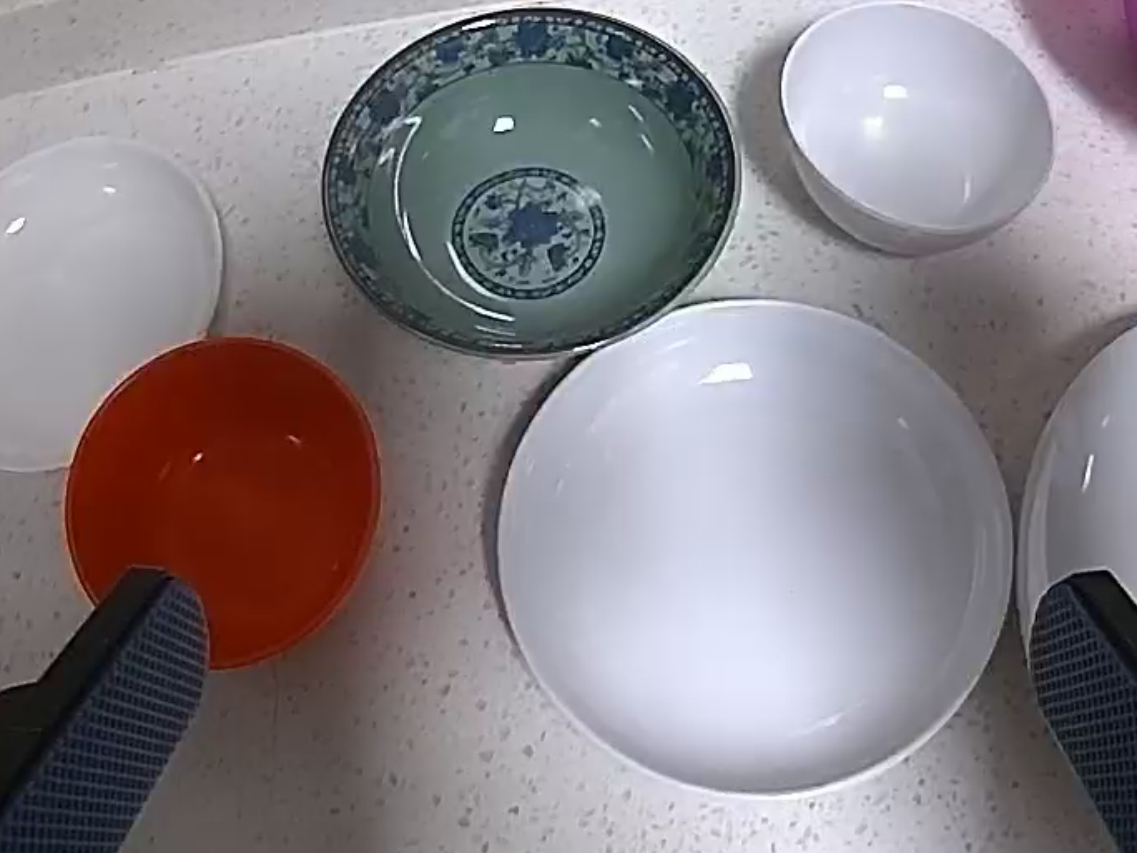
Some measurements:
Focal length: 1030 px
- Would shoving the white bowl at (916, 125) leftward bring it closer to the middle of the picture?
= yes
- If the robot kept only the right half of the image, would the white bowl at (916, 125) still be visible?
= yes
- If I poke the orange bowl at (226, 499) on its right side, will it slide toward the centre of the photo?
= no
